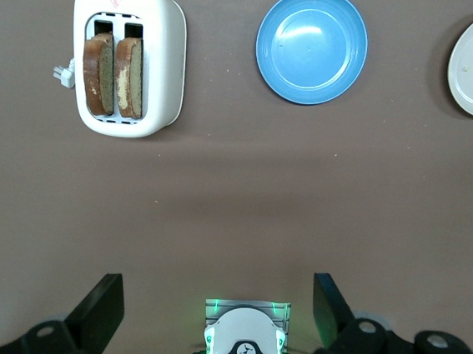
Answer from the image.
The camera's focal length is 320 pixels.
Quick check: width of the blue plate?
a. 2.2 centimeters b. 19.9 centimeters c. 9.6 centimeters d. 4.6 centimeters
b
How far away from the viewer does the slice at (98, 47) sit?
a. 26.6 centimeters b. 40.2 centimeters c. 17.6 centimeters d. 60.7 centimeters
b
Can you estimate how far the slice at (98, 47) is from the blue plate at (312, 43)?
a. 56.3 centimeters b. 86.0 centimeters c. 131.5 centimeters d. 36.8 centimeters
d
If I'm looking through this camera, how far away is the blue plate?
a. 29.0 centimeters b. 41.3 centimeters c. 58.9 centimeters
c
